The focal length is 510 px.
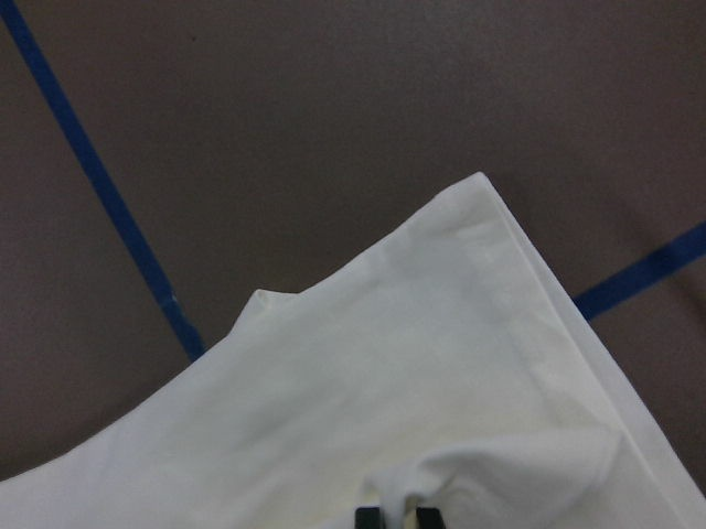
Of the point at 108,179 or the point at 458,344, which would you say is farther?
the point at 108,179

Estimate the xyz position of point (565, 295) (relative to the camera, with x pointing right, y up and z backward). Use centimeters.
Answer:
(7.8, -1.2, -18.9)

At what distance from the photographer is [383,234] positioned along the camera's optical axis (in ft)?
0.69

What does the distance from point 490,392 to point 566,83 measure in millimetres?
122

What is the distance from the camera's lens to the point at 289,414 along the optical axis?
21.3 centimetres

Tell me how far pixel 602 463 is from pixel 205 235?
0.599ft

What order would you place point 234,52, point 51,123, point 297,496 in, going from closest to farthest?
1. point 297,496
2. point 234,52
3. point 51,123

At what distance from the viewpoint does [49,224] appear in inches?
9.88

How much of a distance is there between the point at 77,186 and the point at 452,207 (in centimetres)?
18.0

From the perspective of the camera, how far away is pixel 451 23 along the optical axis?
0.21 metres

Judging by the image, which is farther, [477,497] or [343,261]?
[343,261]

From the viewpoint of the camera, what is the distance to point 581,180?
0.635 feet

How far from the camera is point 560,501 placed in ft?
0.58

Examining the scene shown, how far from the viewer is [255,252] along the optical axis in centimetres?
22.5

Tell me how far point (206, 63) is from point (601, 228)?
183 millimetres

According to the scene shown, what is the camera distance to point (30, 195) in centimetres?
25.4

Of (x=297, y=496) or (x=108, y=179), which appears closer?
(x=297, y=496)

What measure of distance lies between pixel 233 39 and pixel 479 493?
21.5 cm

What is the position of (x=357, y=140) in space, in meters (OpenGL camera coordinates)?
(0.001, 0.051, -0.214)

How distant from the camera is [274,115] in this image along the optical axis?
22.4 centimetres

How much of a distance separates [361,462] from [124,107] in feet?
0.64

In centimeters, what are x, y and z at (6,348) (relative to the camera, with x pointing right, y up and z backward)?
(-17.5, -4.3, -25.6)

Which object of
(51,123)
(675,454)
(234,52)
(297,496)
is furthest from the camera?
(51,123)
